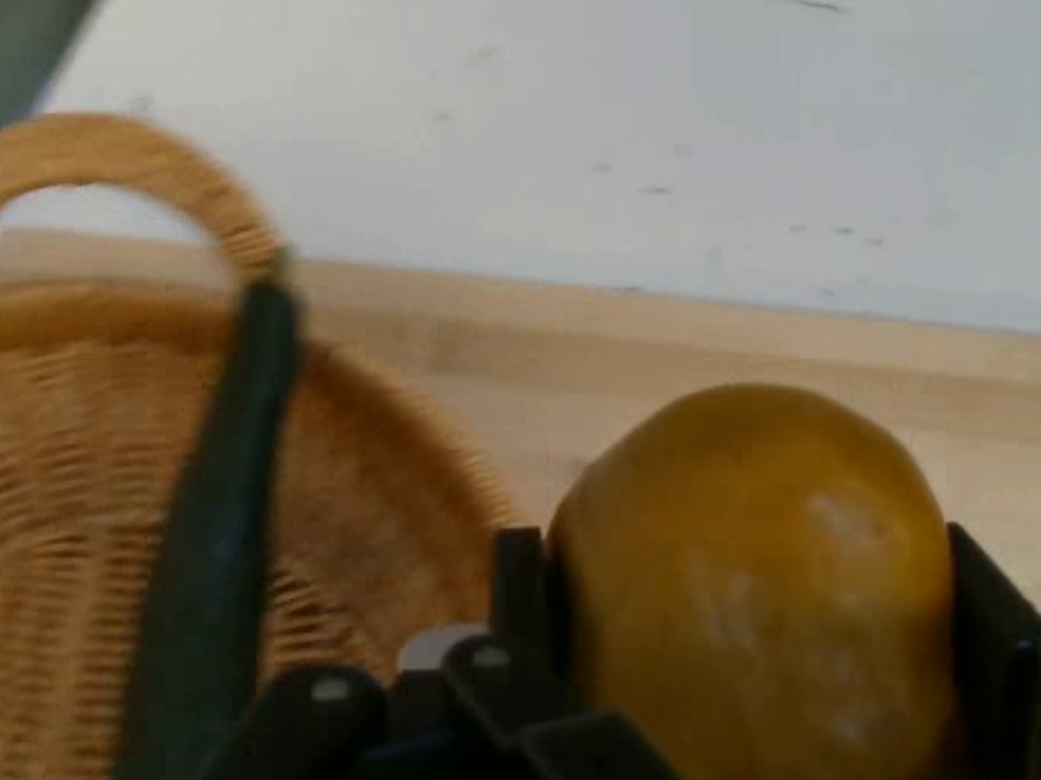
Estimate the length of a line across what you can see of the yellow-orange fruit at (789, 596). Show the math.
Physical span: about 4.4 cm
Edge pixels: (573, 606), (952, 589)
Span in pixels = sqrt((952 - 573)^2 + (606 - 589)^2) = 379 px
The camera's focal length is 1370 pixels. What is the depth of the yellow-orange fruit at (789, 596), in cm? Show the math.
Depth = focal length * physical span / span in pixels = 1370 * 4.4 / 379 = 15.9 cm
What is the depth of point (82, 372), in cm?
42.1
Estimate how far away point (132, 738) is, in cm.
32.9
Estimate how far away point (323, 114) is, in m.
0.567
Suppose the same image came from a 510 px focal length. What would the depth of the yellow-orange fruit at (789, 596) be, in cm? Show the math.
Depth = focal length * physical span / span in pixels = 510 * 4.4 / 379 = 5.9 cm
